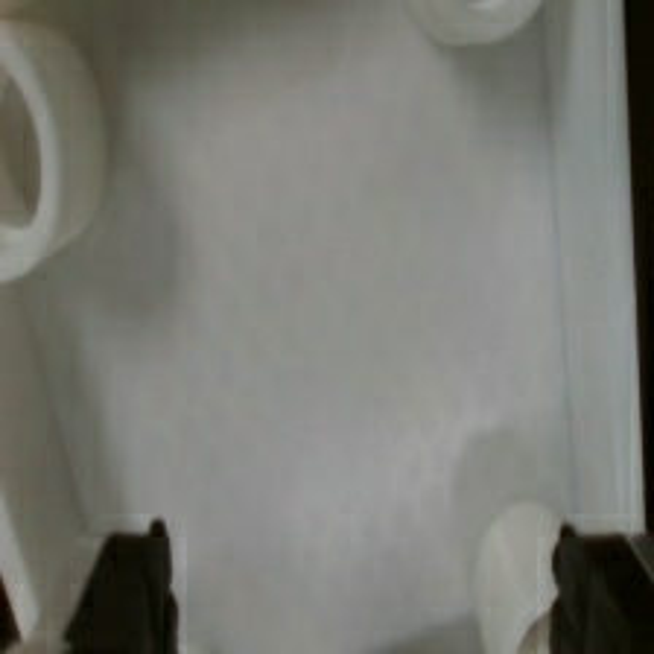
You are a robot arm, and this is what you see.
<question>I'd like the distance from the camera to the spot at pixel (x=86, y=202). Measure in m. Leave out the unit.</question>
<answer>0.123</answer>
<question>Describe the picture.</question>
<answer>A blurry view from above into a pale, straight-sided tray or box, with white rounded objects near its edges and two dark gripper fingers at the bottom.</answer>
<question>The spot at pixel (x=179, y=486) is how far from the camera (m)? Leave out the unit.</question>
<answer>0.146</answer>
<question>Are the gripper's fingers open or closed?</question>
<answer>The gripper's fingers are open, with a wide gap between them.</answer>
<question>Please tell me the depth of the spot at pixel (x=164, y=451) as seen from the camera. Measure in m. Leave out the unit.</question>
<answer>0.144</answer>
<question>Which object, the spot at pixel (x=526, y=556) or the spot at pixel (x=30, y=89), has more distance to the camera?</question>
<answer>spot at pixel (x=526, y=556)</answer>
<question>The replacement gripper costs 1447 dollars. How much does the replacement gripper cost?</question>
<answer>The replacement gripper costs 1447 dollars.</answer>
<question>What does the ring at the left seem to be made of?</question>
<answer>It looks like smooth white plastic, though the blur makes it hard to be certain.</answer>
